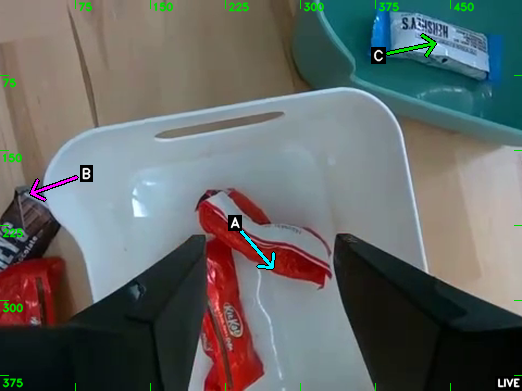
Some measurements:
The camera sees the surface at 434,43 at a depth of 21.2 cm.
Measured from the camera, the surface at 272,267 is 19.1 cm away.
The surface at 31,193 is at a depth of 18.3 cm.
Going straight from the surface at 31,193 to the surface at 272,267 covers 13.5 cm.
